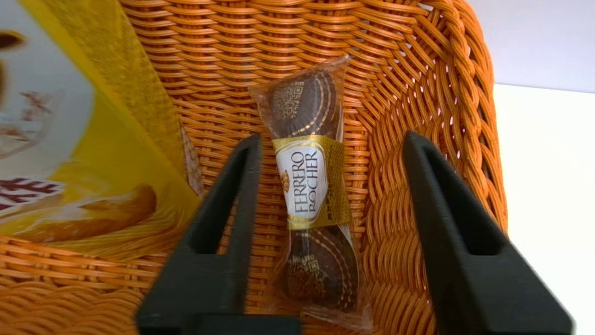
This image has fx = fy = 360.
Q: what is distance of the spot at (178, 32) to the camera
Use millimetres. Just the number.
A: 194
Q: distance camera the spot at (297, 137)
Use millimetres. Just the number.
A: 171
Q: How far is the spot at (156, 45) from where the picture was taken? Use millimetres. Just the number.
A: 200
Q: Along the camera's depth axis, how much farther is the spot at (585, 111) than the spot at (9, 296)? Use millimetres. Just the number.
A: 76
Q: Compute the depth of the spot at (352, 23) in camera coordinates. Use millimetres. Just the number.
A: 182
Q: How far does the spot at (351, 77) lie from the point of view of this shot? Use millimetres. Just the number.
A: 209
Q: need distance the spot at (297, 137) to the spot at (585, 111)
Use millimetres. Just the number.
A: 218
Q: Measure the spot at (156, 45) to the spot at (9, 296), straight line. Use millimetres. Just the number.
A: 145
